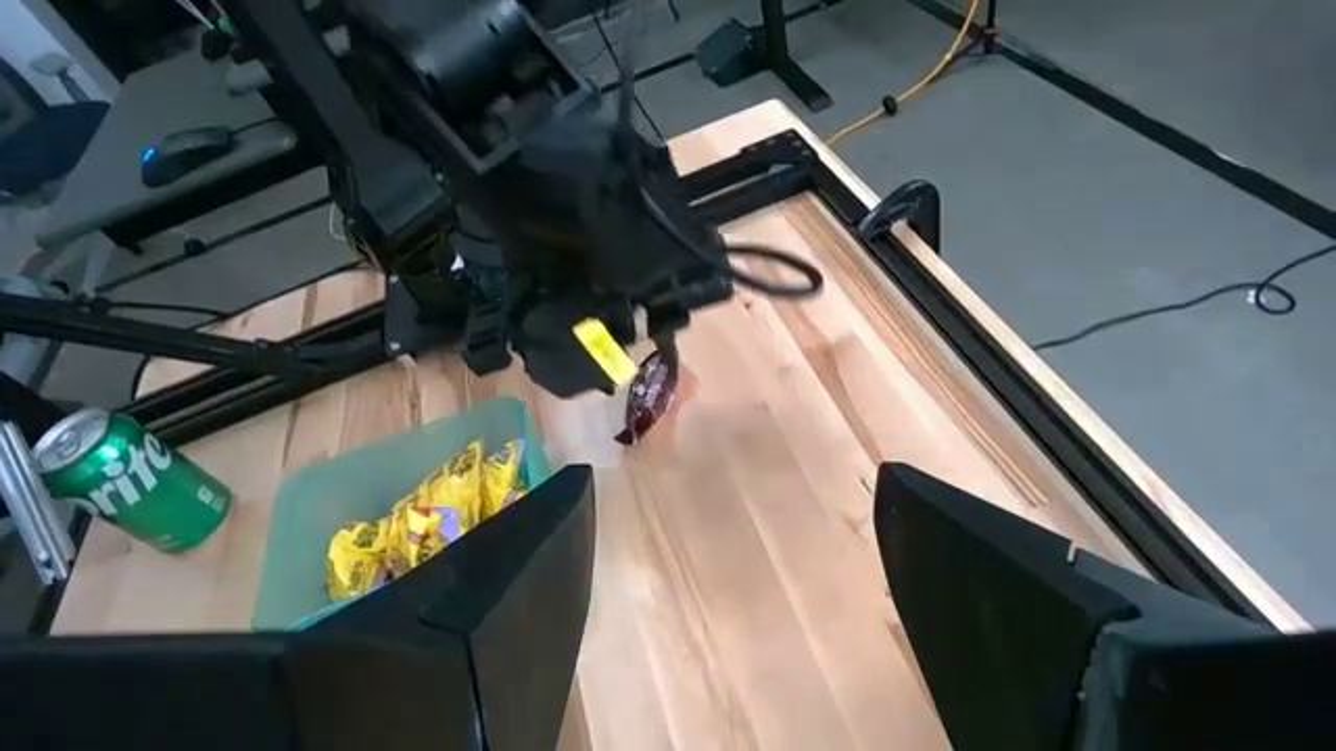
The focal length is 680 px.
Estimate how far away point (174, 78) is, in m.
1.187
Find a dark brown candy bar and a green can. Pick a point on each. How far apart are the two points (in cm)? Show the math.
Dark brown candy bar: at (652, 393), depth ~ 50.9 cm
Green can: at (109, 468), depth ~ 47.2 cm
Gap across the image ~ 38.5 cm
Depth gap = 50.9 - 47.2 = 3.7 cm
Distance = sqrt(gap across the image**2 + depth gap**2) = sqrt(38.5**2 + 3.7**2) = 38.7 cm
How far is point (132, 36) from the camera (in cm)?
295.5
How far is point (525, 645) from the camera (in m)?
0.071
